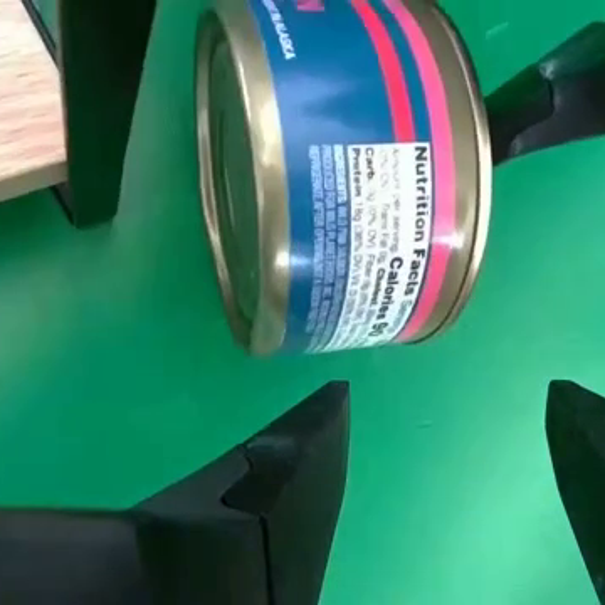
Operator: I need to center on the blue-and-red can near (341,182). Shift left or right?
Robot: left
